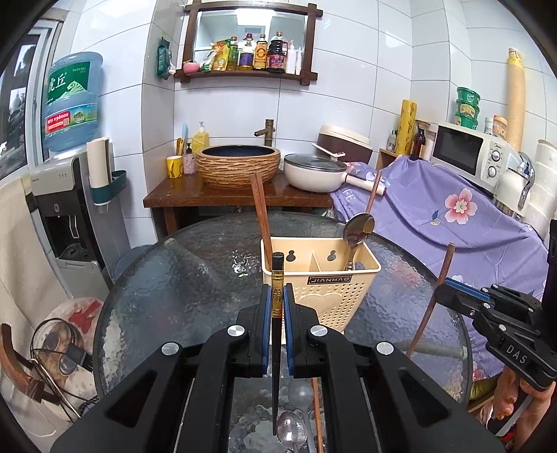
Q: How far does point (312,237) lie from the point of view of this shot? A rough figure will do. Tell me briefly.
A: The camera sees point (312,237) at a depth of 60cm.
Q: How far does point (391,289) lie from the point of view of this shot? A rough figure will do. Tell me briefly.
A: The camera sees point (391,289) at a depth of 42cm.
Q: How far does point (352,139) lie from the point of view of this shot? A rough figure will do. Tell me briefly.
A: The camera sees point (352,139) at a depth of 97cm.
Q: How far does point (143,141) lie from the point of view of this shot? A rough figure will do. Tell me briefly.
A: The camera sees point (143,141) at a depth of 69cm.
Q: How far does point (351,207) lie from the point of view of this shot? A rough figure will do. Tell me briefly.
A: The camera sees point (351,207) at a depth of 87cm.
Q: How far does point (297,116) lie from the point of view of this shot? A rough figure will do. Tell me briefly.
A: The camera sees point (297,116) at a depth of 109cm.
